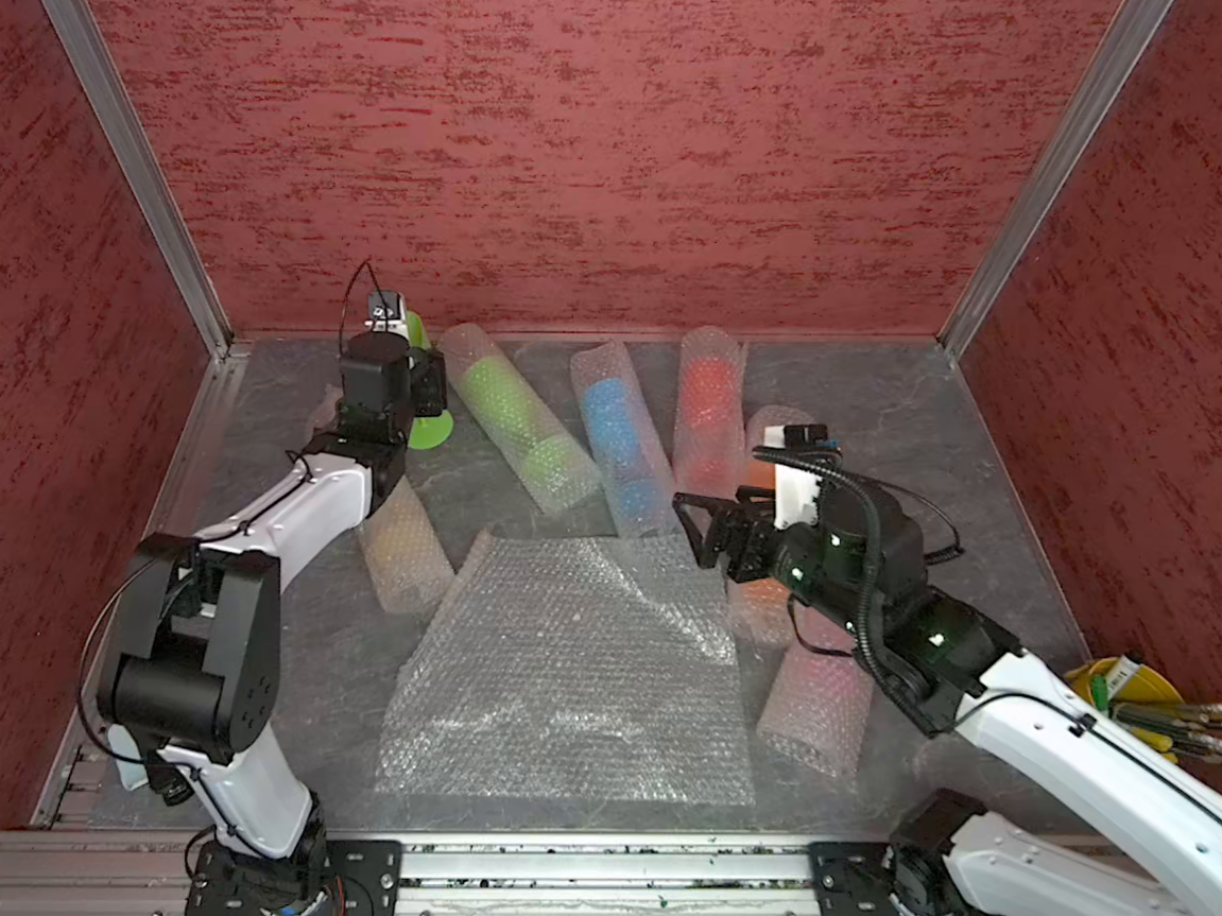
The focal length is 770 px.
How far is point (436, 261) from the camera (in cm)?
114.3
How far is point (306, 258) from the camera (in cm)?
114.7
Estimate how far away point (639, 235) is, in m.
1.098
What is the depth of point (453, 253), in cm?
113.4
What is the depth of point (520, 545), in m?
0.997
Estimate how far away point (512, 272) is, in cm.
115.3
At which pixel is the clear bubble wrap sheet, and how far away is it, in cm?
(540, 649), 90.6 cm
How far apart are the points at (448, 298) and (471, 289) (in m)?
0.045
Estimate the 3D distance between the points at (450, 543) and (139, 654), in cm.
52.8
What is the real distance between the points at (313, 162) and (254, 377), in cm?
36.0
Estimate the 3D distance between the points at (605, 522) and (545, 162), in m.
0.478
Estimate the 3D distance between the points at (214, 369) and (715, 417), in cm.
80.6
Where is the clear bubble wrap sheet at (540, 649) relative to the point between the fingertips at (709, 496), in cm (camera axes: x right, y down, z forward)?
-17.1, 19.5, 13.7
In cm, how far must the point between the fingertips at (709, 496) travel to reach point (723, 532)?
9.9
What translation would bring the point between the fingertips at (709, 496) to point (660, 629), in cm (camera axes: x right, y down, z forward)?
-2.7, 17.9, 15.8
